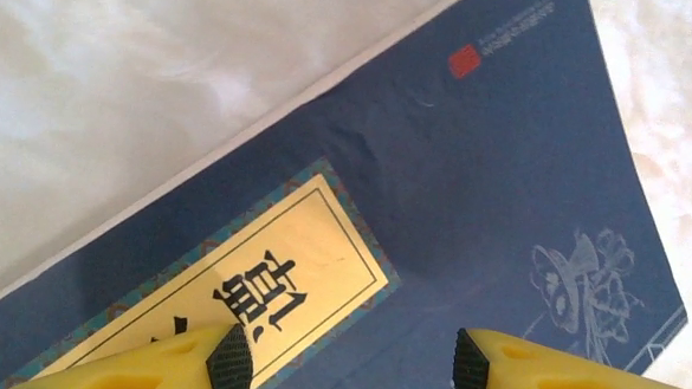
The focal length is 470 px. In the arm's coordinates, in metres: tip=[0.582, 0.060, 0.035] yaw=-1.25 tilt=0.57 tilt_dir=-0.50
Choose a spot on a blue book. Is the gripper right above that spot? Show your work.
Blue book: at (447, 189)
Going straight down, the gripper lands at: (328, 331)
Gap right in the image ≈ 0.030 m
Gap up in the image ≈ 0.031 m
Image right, in the arm's axes = (cos(yaw), sin(yaw)) = (cos(-1.25), sin(-1.25)) = (0.315, -0.949)
Image up, in the arm's axes = (-sin(yaw), cos(yaw)) = (0.949, 0.315)
Move = gap right · image right + gap up · image up = 0.030 · (0.315, -0.949) + 0.031 · (0.949, 0.315) = (0.039, -0.019) m
New position = tip + move = (0.582, 0.060) + (0.039, -0.019) = (0.621, 0.041) m
Distance to move = √(0.039² + (-0.019)²) = 0.043 m
Lined up (within 0.02 m)? 0.043 ≥ 0.02, so no
